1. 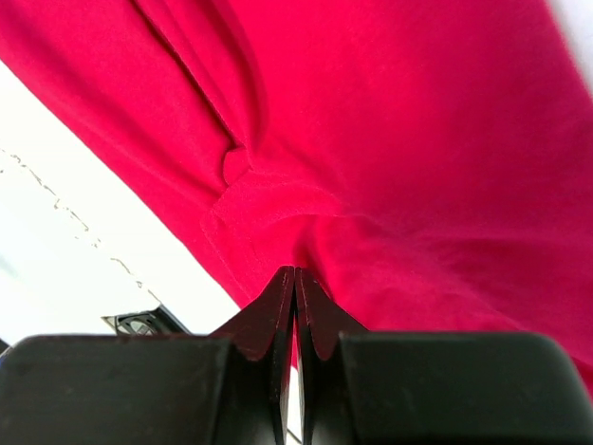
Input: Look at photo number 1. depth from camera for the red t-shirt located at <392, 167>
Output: 154 mm
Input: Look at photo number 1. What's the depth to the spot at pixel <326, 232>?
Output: 190 mm
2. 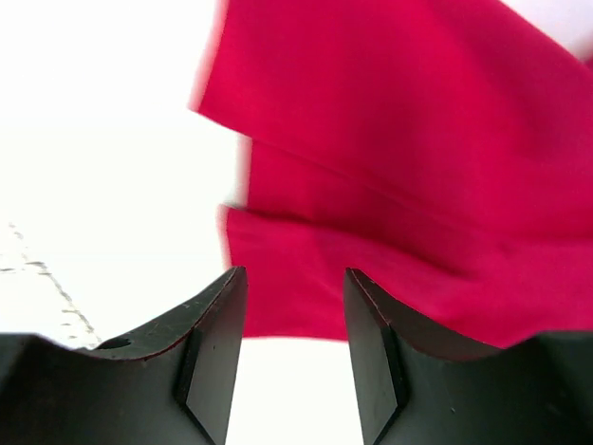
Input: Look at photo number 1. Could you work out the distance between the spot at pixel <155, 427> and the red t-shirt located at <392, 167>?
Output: 138 mm
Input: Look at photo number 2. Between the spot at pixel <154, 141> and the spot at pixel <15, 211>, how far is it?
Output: 122 mm
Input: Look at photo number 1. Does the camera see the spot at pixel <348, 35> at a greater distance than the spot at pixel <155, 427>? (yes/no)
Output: yes
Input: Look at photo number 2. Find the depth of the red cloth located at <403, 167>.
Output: 183 mm
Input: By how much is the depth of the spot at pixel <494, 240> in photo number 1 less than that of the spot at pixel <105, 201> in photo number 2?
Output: 73 mm
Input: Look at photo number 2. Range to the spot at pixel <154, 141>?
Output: 205 mm
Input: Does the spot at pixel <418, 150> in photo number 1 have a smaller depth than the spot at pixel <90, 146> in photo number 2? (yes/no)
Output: yes
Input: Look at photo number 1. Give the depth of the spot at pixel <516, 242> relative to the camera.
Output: 156 mm
